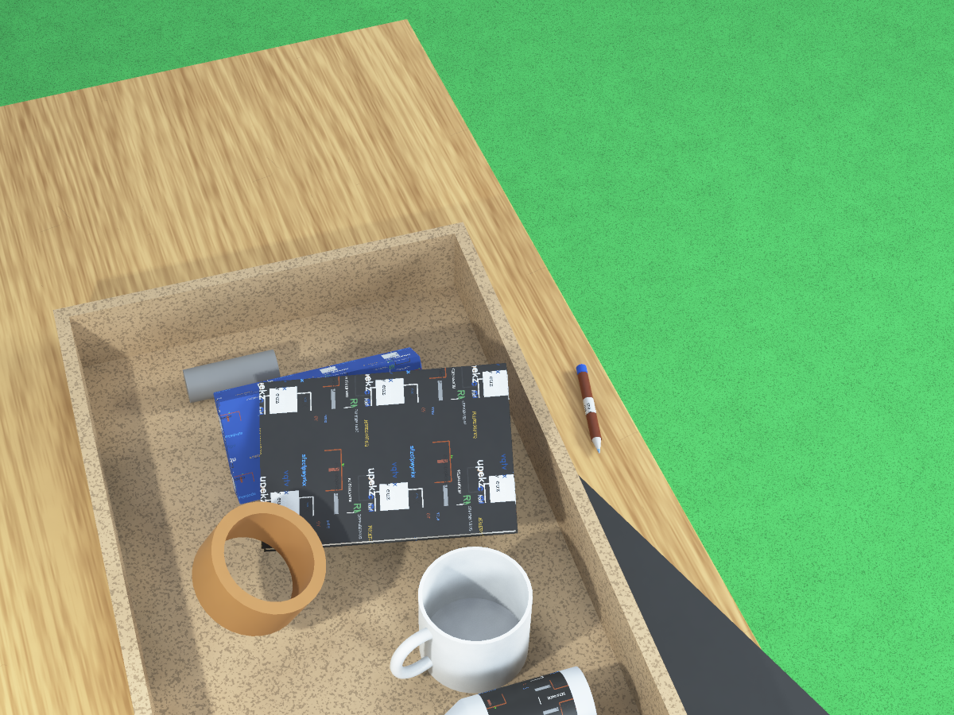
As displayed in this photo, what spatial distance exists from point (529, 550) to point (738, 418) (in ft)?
4.395

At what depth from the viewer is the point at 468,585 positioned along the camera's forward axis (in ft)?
4.329

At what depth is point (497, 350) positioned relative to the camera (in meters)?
1.465

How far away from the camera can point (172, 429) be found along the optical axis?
1453mm

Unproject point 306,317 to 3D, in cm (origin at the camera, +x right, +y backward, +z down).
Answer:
(-16.9, -154.8, -4.0)

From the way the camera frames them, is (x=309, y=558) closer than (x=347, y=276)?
Yes

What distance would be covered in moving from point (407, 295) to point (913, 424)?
136.0 centimetres

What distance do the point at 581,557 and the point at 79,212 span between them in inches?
26.61

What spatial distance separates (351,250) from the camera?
150.9 centimetres

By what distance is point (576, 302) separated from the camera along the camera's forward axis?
110.98 inches

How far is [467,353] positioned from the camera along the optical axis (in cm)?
152.0

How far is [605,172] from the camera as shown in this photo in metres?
3.046

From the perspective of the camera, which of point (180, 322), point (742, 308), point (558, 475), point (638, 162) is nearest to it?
point (558, 475)

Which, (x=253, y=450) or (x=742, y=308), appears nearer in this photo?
(x=253, y=450)

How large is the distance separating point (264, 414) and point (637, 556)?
1.146 ft

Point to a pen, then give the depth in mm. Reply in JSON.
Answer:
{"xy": [589, 406], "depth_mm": 1471}

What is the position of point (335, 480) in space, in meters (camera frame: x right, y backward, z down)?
(-0.119, -1.321, 0.104)

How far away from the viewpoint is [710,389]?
269.0 cm
